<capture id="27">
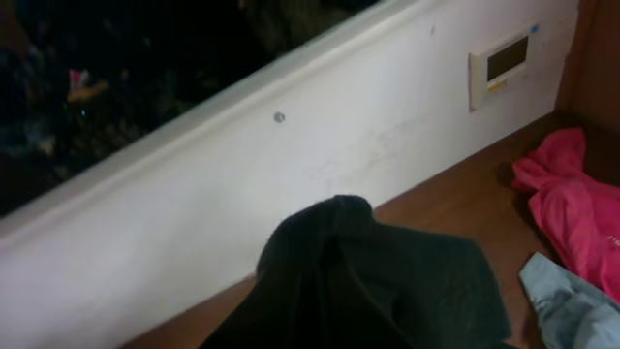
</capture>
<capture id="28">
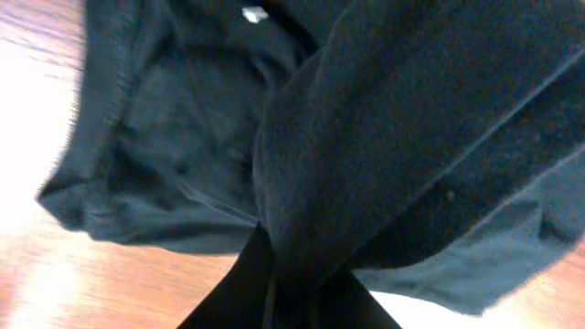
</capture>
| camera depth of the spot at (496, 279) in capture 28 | 236 mm |
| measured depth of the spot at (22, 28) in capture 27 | 1889 mm |
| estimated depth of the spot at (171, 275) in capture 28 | 215 mm |
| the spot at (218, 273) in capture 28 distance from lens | 217 mm |
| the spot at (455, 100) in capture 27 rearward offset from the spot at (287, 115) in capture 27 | 98 mm |
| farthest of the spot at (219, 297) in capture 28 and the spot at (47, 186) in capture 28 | The spot at (47, 186) in capture 28 |
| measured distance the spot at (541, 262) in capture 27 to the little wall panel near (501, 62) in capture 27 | 363 mm |
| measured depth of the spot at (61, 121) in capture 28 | 161 mm |
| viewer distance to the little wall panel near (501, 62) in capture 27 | 581 mm |
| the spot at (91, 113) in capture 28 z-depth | 160 mm |
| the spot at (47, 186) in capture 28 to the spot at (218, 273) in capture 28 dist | 122 mm |
